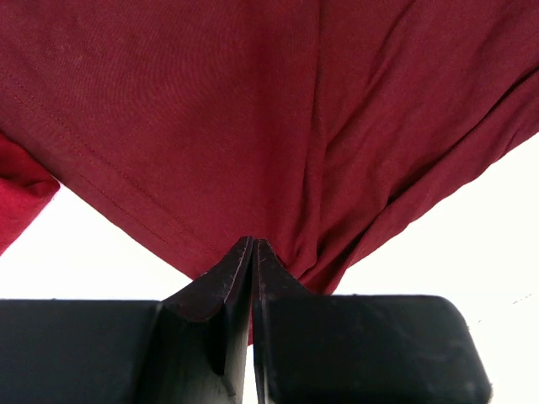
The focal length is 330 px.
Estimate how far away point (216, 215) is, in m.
0.22
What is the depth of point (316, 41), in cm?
17.4
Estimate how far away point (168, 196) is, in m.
0.21
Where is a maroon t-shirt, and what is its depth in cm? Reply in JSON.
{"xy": [306, 125], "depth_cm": 19.5}
